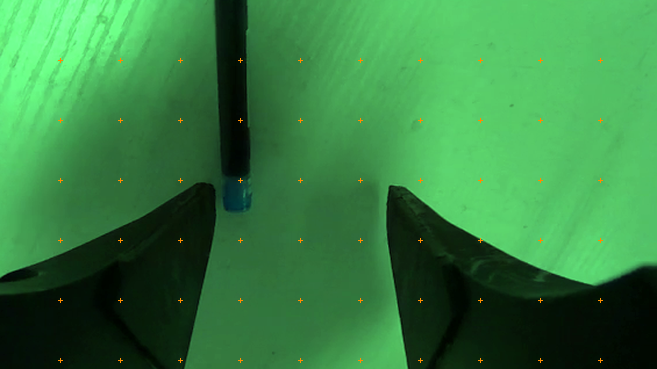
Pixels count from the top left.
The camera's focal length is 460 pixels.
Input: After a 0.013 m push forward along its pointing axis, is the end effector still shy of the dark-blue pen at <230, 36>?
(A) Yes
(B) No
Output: (A) Yes
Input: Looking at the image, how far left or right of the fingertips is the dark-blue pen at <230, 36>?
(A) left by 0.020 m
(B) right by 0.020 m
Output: (A) left by 0.020 m
